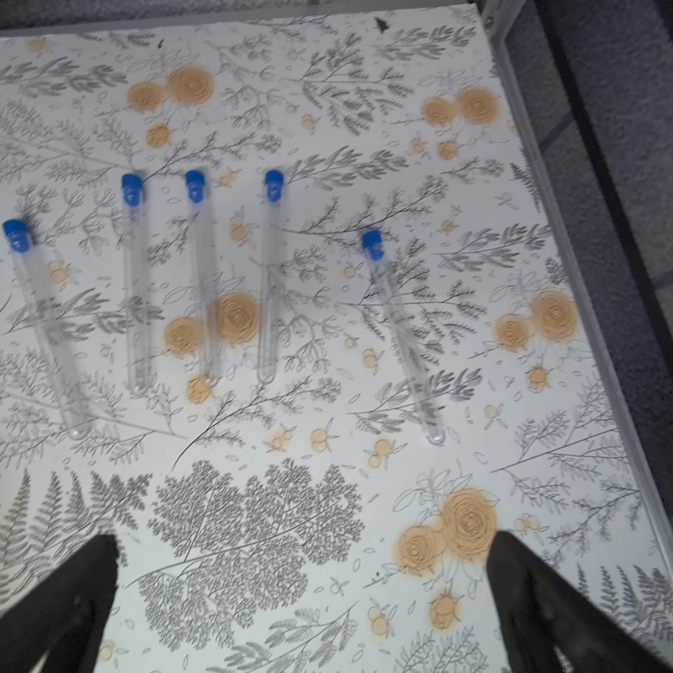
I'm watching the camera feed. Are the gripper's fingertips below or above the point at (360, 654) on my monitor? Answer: Above
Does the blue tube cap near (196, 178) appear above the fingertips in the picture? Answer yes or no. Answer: Yes
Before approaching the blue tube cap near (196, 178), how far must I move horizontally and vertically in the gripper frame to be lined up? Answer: Left by 8.1cm, up by 6.1cm
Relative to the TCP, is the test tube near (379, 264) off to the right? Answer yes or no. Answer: Yes
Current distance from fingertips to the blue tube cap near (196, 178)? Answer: 27.3cm
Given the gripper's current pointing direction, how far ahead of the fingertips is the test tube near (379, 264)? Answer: 23.9cm
